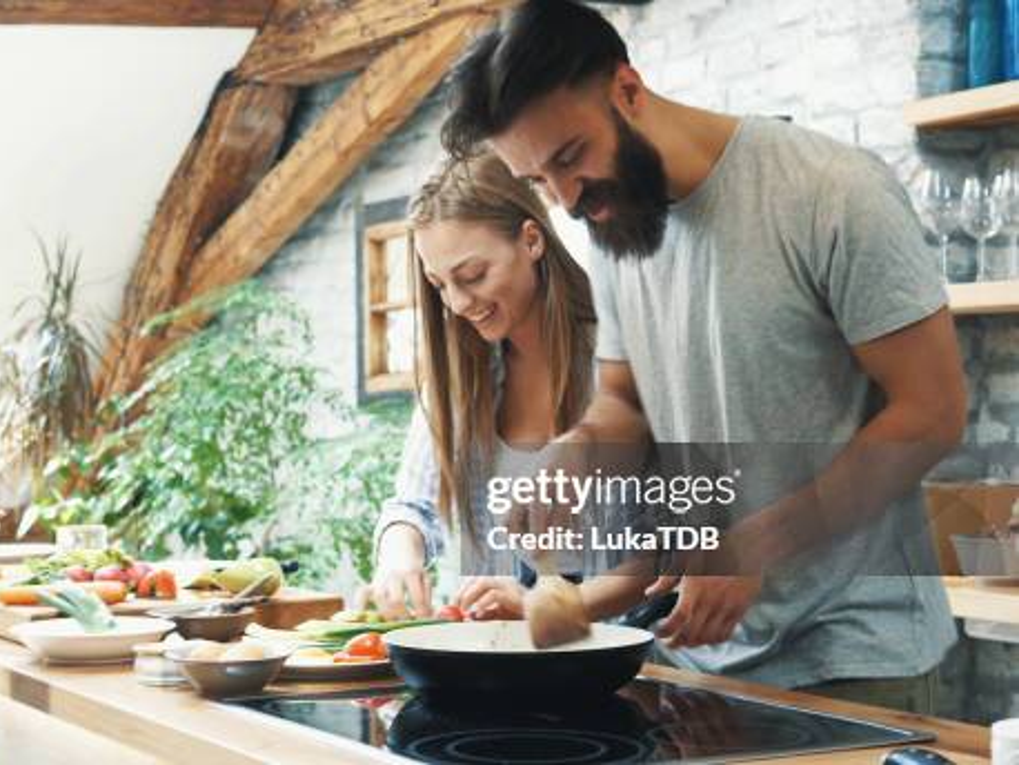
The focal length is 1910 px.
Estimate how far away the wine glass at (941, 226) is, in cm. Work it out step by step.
Edge pixels: (913, 176), (952, 273)
Actual size ≈ 21.3 cm
Apparent size = √((952 − 913)² + (273 − 176)²) = 105 px
Depth = focal length × actual size ÷ apparent size = 1910 × 21.3 ÷ 105 = 387.5 cm
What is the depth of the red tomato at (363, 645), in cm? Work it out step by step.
Edge pixels: (334, 656), (386, 652)
Actual size ≈ 6.9 cm
Apparent size = √((386 − 334)² + (656 − 652)²) = 52 px
Depth = focal length × actual size ÷ apparent size = 1910 × 6.9 ÷ 52 = 253.4 cm
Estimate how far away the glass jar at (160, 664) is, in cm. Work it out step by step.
Edge pixels: (133, 670), (181, 670)
Actual size ≈ 6.2 cm
Apparent size = 181 − 133 = 48 px
Depth = focal length × actual size ÷ apparent size = 1910 × 6.2 ÷ 48 = 246.7 cm
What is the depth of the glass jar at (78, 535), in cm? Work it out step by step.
Edge pixels: (54, 538), (109, 535)
Actual size ≈ 11.2 cm
Apparent size = √((109 − 54)² + (538 − 535)²) = 55 px
Depth = focal length × actual size ÷ apparent size = 1910 × 11.2 ÷ 55 = 388.9 cm
